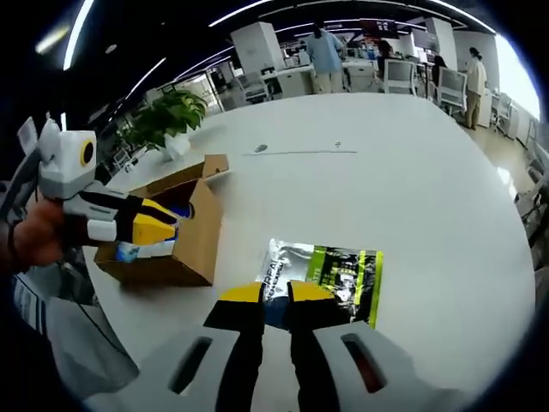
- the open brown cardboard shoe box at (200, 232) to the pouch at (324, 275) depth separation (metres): 0.04
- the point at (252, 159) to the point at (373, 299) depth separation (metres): 0.30
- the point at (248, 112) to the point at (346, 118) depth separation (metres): 0.35
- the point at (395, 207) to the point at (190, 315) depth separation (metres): 0.03
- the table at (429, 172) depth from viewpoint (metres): 0.26
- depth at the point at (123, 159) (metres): 3.63
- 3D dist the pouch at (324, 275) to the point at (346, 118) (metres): 0.50
